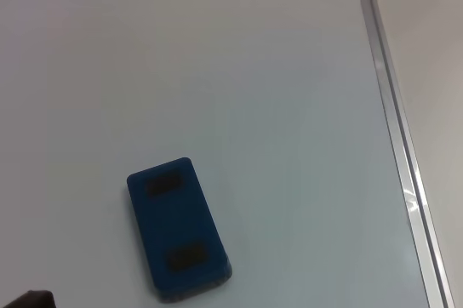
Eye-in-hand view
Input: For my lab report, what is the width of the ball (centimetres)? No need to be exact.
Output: not visible
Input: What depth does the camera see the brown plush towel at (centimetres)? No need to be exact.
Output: not in view
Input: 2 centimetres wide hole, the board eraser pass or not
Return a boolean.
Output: false
